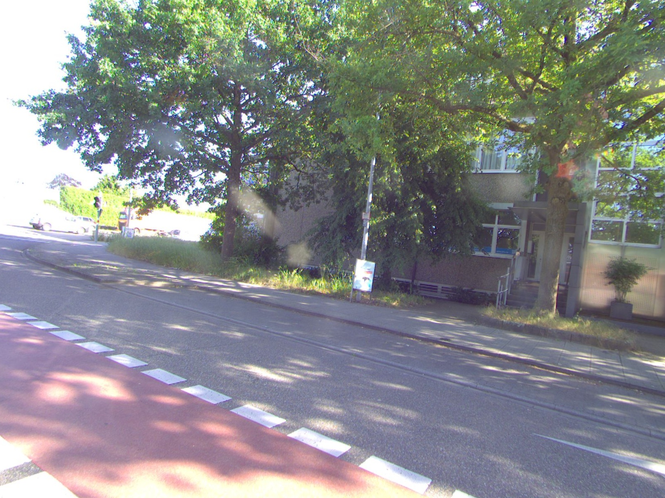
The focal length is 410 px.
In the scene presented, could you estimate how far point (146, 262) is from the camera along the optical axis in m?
17.3

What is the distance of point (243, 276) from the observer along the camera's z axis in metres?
14.6

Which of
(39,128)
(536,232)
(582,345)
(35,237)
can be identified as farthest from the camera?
(35,237)

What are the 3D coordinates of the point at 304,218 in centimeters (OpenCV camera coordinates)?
(-168, -176, 2463)

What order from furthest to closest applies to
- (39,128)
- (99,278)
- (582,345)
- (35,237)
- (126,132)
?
(35,237) > (126,132) > (39,128) > (99,278) > (582,345)

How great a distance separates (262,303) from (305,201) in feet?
41.0

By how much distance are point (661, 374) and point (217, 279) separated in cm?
1215

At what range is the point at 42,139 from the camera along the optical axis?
44.7ft

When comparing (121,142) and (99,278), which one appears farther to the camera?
(121,142)

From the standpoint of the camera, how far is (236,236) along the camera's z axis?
1873 centimetres

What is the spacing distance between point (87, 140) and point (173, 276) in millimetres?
5924

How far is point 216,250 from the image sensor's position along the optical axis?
20062mm

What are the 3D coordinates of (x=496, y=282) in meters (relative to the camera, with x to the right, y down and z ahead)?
(7.50, 1.49, 18.43)

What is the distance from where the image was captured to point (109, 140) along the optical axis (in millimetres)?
15127

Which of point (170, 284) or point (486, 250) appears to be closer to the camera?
point (170, 284)

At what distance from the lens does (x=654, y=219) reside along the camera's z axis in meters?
15.5

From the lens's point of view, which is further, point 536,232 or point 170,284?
point 536,232

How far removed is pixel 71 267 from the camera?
13.2m

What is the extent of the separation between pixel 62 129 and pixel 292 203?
10824 mm

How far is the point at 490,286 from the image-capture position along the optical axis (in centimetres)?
1858

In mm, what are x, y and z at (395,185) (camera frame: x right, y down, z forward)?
(2169, -2108, 14086)

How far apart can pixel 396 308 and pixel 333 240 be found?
13.1 ft

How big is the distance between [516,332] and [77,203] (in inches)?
2664
